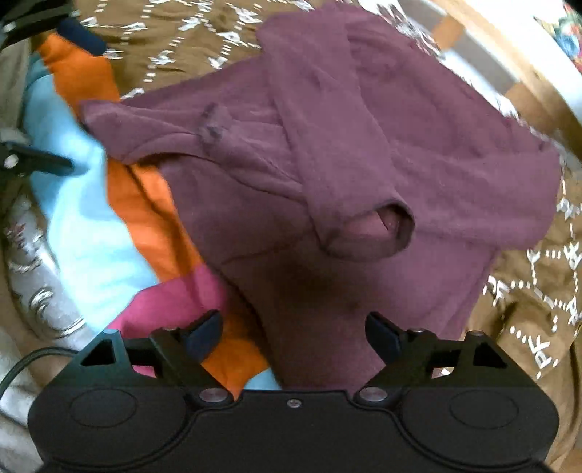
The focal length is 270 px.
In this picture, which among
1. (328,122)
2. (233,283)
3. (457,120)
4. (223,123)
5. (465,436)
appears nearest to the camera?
(465,436)

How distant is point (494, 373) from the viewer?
5.4 cm

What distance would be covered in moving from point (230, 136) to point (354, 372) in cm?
19.2

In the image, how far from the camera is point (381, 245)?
0.657 feet

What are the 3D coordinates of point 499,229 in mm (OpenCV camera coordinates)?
(224, -25, 235)

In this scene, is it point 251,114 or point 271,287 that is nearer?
point 271,287

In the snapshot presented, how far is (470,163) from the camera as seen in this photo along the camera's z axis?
260 millimetres

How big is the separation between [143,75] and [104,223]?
0.613 ft

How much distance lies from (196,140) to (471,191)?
0.279 meters

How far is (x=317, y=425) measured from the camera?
0.046 meters

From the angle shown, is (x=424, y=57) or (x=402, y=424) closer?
(x=402, y=424)

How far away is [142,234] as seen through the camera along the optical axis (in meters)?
0.155

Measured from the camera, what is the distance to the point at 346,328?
17.2 centimetres

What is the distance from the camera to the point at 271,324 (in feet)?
0.536

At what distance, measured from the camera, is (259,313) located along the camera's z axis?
0.164 m

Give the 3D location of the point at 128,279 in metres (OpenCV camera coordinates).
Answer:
(-0.095, 0.016, 0.135)

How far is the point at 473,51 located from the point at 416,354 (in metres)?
0.591

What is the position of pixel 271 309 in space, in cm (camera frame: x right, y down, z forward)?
(-1.4, 3.6, 16.7)

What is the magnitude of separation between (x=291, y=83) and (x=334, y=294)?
22.0cm

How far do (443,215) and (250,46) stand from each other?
0.978 ft

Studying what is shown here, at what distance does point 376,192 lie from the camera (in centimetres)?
20.7

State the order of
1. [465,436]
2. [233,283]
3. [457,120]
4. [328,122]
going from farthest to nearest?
[457,120] > [328,122] > [233,283] > [465,436]

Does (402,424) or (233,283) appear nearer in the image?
(402,424)
